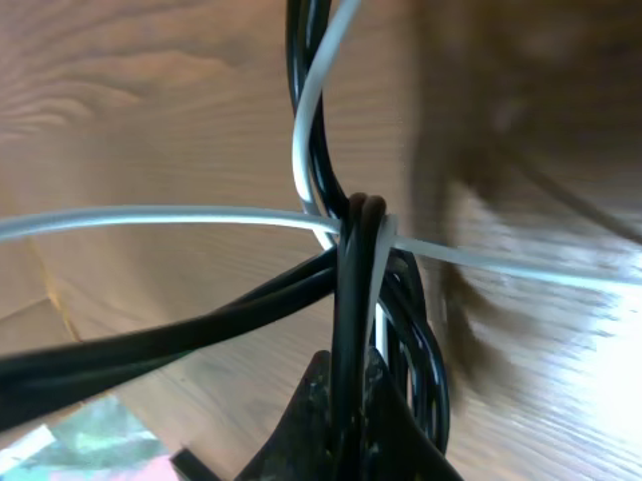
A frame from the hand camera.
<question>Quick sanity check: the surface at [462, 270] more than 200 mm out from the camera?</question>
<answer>Nope.</answer>
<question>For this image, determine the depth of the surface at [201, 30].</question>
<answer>16.7 cm.</answer>
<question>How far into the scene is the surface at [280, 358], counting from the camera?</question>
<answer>23.6 cm.</answer>
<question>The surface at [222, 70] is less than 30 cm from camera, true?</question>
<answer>Yep.</answer>
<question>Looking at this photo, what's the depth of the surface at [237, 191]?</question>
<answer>19.6 cm.</answer>
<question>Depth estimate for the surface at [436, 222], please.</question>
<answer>12.6 cm.</answer>
